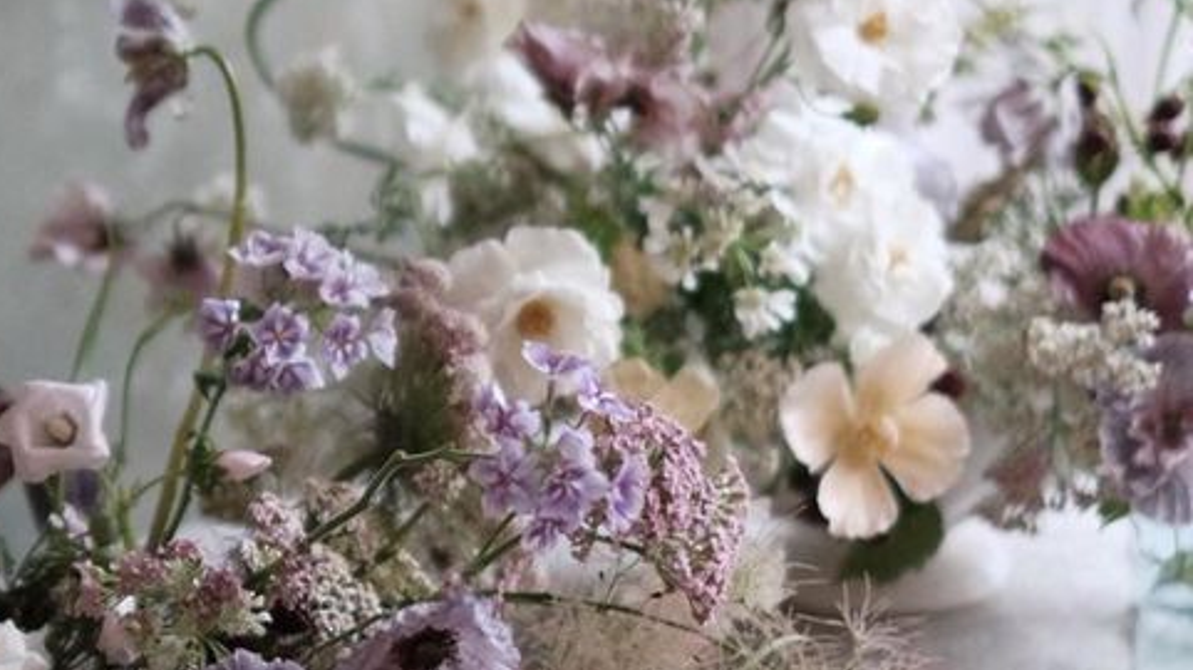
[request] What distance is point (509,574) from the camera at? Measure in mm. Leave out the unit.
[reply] 1250
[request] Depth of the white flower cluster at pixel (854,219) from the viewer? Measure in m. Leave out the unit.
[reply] 1.424
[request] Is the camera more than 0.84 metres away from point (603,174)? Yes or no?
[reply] yes
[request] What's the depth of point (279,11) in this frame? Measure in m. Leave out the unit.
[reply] 1.791
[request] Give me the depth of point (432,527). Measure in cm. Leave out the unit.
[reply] 136.0
